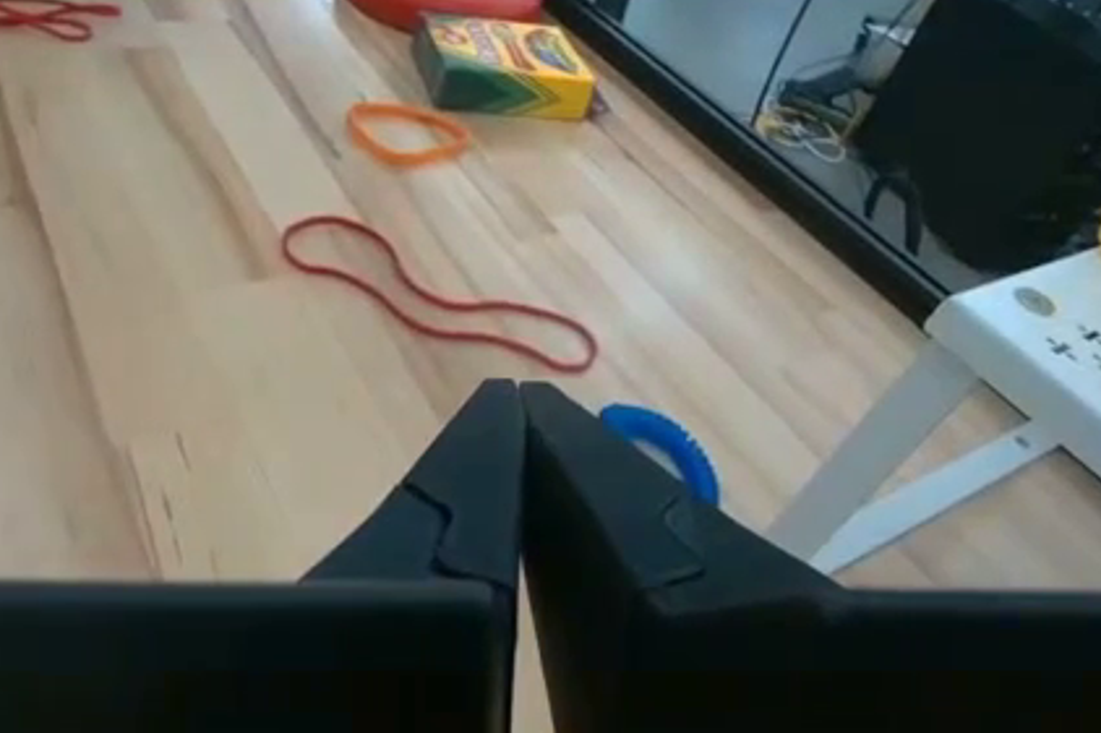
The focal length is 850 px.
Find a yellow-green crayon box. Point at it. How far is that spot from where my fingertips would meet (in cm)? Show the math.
Where the fingertips would meet: pixel (531, 412), depth ≈ 10.9 cm
Yellow-green crayon box: pixel (504, 69), depth ≈ 49.3 cm
Forward = object depth − fingertip depth = 49.3 − 10.9 = 38.4 cm
Right of the fingertips ≈ 2.2 cm
Down from the fingertips ≈ -13.5 cm
Distance = √(forward² + right² + down²) = √(38.4² + 2.2² + (-13.5)²) = 40.8 cm
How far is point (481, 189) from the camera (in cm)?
44.3
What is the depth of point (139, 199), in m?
0.376
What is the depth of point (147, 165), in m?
0.395
